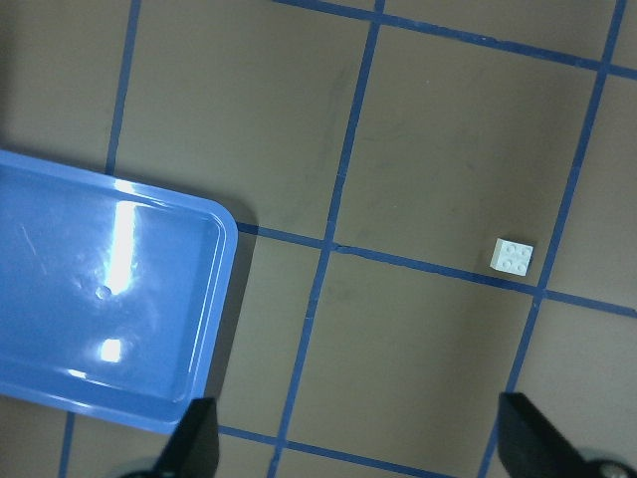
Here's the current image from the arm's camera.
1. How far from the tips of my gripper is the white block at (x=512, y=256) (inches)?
15 inches
